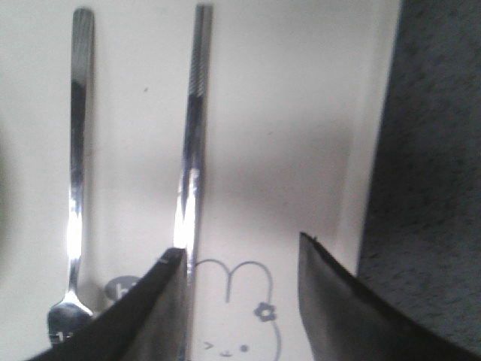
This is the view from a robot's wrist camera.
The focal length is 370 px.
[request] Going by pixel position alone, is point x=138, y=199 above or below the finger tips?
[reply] Above.
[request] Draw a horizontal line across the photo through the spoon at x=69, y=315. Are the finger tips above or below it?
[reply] Above.
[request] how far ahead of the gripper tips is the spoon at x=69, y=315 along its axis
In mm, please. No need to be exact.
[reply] 51 millimeters.
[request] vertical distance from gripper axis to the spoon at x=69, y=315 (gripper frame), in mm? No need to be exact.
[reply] Down 62 millimeters.
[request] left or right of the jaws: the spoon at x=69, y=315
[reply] Left.
